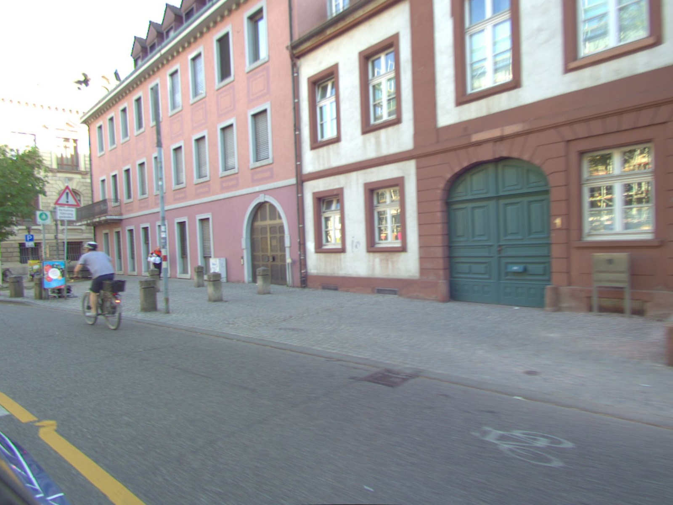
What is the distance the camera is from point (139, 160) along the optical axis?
81.0 ft

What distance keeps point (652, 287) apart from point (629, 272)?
510mm

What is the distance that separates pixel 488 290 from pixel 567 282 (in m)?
1.86

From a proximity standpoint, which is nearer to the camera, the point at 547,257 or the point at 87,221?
the point at 547,257

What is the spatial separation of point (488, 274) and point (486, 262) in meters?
0.28

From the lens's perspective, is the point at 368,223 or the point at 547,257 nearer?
the point at 547,257

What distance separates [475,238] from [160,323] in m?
7.41

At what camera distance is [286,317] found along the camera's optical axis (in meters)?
9.33

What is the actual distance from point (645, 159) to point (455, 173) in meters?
3.70

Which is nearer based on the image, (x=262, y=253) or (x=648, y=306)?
(x=648, y=306)

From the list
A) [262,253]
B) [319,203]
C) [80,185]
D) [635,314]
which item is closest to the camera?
[635,314]

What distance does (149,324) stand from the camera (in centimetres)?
946

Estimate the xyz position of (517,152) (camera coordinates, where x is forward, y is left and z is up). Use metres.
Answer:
(8.67, -3.82, 2.05)

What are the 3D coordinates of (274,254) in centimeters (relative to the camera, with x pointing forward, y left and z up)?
(1588, 234, -8)

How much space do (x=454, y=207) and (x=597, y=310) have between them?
3851 mm

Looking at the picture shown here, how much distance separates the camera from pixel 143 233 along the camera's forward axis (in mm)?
25110

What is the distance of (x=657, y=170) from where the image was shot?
7067 mm

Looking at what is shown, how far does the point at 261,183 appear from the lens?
629 inches

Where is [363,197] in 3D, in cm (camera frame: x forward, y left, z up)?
(1212, -80, 156)

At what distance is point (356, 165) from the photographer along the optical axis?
12.2 meters

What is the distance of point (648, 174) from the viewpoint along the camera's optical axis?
23.5 ft

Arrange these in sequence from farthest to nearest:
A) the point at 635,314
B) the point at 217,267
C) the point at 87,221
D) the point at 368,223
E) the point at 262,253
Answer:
the point at 87,221 > the point at 217,267 > the point at 262,253 > the point at 368,223 > the point at 635,314

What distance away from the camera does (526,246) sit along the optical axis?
8846 millimetres
